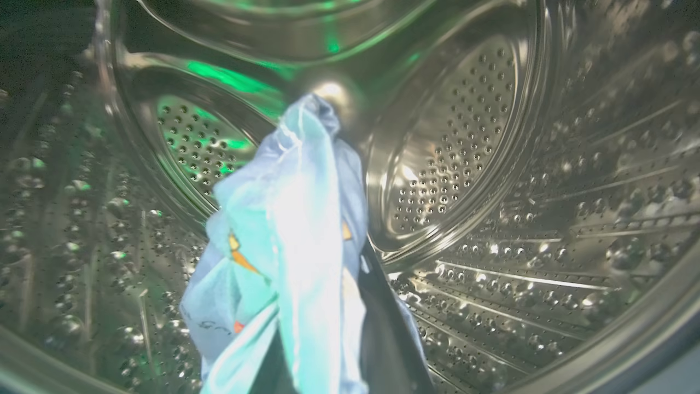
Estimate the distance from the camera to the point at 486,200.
33.4 centimeters
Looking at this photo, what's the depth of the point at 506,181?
31.9 centimeters
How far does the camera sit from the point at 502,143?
31.1 centimeters
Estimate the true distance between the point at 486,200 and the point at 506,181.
3.2 centimeters
